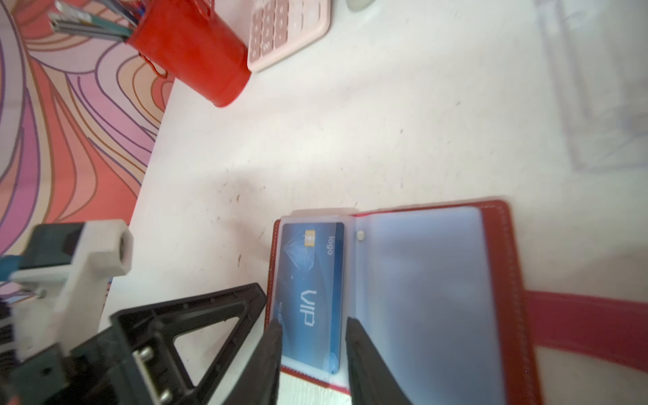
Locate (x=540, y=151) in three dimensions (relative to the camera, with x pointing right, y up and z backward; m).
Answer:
(0.117, 0.025, -0.116)

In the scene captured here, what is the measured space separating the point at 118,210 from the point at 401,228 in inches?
20.96

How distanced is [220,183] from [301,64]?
6.22 inches

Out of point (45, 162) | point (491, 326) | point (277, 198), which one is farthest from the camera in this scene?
point (45, 162)

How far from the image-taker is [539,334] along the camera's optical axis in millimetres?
99

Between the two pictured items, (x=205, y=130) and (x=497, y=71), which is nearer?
(x=497, y=71)

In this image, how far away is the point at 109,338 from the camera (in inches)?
4.25

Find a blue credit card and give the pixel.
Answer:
[312,280]

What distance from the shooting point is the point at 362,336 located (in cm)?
8.1

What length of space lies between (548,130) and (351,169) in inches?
4.36

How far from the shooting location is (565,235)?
4.08 inches

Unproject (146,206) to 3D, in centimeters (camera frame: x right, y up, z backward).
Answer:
(-28.5, -0.7, -39.0)

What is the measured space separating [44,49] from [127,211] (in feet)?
0.902

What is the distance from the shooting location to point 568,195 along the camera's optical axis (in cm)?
10.7

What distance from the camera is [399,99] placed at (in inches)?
6.68

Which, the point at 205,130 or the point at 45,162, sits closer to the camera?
the point at 205,130

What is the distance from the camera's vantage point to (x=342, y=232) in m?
0.154

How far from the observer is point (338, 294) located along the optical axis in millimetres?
145
